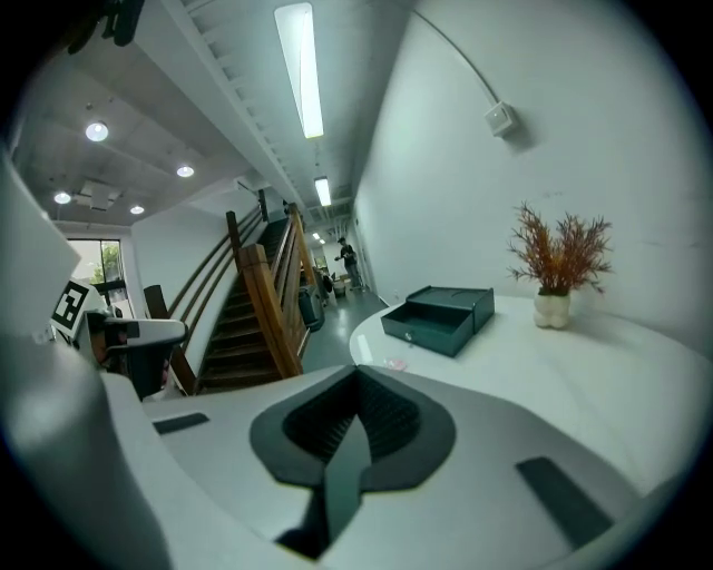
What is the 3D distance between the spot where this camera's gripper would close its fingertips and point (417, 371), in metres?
0.276

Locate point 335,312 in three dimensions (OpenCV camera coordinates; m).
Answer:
(-0.403, 0.587, 3.313)

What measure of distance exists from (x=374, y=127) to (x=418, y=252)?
48.86 inches

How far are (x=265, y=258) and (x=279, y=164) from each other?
1586mm

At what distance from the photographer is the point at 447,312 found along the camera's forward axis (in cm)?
42.3

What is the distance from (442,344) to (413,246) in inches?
41.99

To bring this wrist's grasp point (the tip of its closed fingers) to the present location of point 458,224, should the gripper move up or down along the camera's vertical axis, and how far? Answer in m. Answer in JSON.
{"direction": "up", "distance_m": 0.334}

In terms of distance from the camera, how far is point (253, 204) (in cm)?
413.9

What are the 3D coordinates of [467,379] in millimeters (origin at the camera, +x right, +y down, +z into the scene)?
(201, 174, 246)

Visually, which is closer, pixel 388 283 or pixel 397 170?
pixel 397 170

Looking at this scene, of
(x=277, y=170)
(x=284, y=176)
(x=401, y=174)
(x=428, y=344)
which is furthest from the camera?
(x=284, y=176)

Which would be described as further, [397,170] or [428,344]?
[397,170]

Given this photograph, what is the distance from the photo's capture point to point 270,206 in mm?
4626

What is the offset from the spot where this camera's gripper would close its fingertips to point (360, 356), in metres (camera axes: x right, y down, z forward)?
(0.018, 0.141, 0.313)

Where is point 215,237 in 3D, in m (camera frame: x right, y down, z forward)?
(-2.544, -0.822, 2.474)

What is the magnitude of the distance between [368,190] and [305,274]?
1.871 meters

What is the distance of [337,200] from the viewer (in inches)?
135.38

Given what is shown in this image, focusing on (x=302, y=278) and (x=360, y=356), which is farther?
(x=302, y=278)

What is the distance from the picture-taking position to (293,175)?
2.363 m

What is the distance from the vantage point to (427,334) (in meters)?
0.357

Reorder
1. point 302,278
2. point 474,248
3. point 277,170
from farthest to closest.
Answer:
1. point 302,278
2. point 277,170
3. point 474,248

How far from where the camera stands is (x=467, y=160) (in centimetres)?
51.6

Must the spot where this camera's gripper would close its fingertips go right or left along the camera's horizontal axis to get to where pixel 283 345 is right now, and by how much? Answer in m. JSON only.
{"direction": "left", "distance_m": 0.568}

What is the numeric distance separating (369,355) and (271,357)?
1667mm

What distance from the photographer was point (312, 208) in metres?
3.678

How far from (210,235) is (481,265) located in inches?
142.16

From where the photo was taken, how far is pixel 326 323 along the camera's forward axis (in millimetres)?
2802
